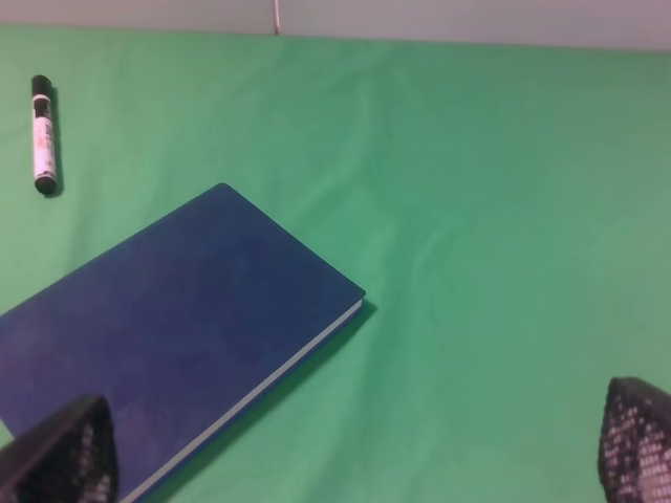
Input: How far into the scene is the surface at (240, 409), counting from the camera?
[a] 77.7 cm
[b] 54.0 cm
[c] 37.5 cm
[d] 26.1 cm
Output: c
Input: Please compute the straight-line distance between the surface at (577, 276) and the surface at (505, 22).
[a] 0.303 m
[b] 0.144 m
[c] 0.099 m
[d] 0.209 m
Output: a
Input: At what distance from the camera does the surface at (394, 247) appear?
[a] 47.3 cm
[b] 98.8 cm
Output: a
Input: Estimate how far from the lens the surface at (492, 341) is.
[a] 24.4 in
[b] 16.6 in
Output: b
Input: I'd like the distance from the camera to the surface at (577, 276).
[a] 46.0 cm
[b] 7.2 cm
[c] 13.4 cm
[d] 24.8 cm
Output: a
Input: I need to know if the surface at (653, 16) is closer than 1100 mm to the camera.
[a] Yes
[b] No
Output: a
